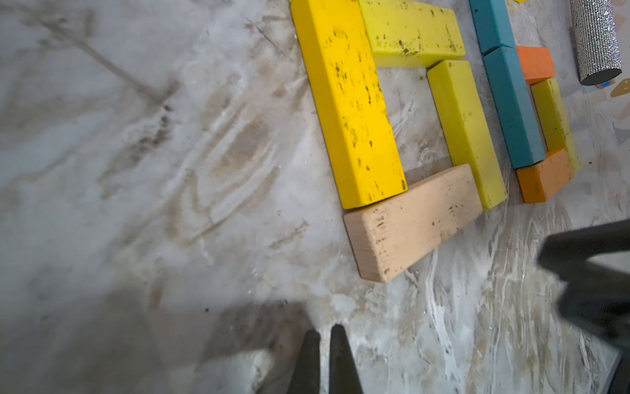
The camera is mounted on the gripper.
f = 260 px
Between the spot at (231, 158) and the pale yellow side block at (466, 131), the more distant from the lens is the pale yellow side block at (466, 131).
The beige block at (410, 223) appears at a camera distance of 11.7 cm.
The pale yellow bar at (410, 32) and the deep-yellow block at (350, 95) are 6.3 cm apart.
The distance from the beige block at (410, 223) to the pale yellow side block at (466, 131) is 8.0 cm.
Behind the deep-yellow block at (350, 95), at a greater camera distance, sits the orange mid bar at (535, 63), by 13.1 cm.
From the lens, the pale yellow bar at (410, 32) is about 13.8 cm away.
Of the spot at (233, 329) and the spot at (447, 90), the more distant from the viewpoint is the spot at (447, 90).
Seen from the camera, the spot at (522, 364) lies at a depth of 18.0 cm.
